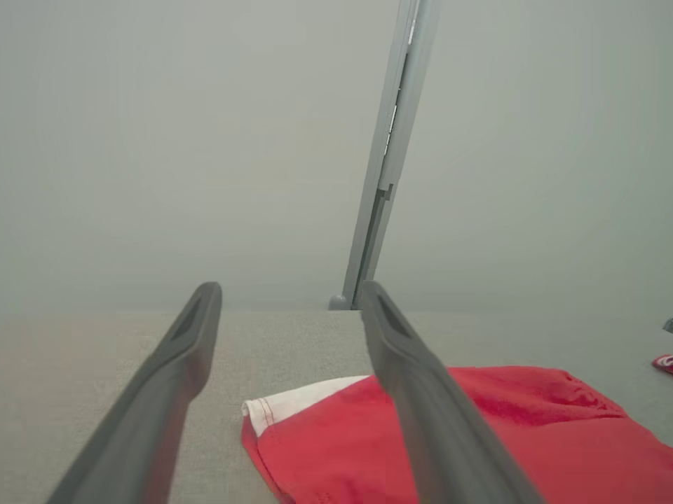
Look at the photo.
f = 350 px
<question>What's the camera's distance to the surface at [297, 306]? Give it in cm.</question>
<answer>79.6</answer>
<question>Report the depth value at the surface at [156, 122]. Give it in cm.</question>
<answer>56.4</answer>
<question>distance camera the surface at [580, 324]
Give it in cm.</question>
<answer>58.2</answer>
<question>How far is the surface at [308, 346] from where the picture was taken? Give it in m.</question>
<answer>0.388</answer>
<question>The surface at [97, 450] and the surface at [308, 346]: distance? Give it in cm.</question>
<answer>34.3</answer>
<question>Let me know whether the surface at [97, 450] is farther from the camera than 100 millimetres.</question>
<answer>No.</answer>
